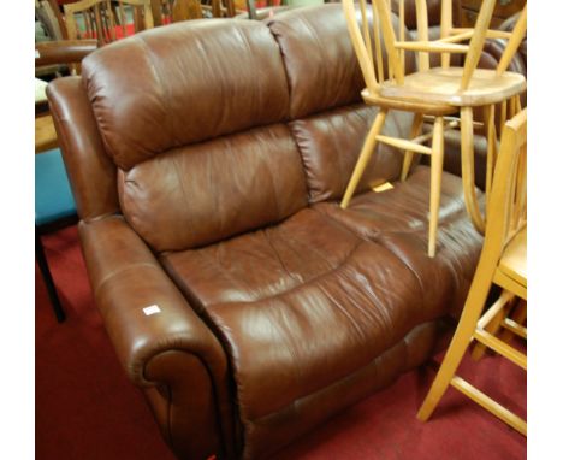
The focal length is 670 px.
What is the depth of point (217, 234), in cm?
195.6
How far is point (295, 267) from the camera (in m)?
1.86
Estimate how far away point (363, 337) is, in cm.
167.3
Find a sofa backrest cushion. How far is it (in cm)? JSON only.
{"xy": [184, 87], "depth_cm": 182.3}
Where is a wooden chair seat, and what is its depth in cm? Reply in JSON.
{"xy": [450, 87], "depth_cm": 194.0}
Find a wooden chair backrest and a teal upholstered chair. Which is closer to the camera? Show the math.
Wooden chair backrest: at (508, 188), depth: about 148.0 cm
Teal upholstered chair: at (51, 212), depth: about 222.6 cm
Depths: 148.0 < 222.6
Closer to the camera: wooden chair backrest
